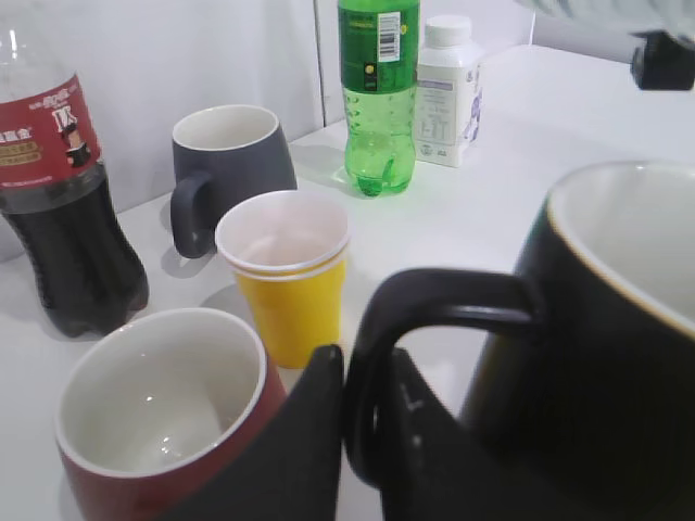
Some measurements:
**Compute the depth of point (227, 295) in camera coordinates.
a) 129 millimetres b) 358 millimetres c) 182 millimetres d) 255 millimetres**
b)

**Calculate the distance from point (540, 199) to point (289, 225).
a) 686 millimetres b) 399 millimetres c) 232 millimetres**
c)

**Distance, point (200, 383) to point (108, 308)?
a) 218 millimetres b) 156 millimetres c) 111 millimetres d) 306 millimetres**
c)

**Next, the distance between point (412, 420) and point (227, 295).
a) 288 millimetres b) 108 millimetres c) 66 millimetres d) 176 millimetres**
a)

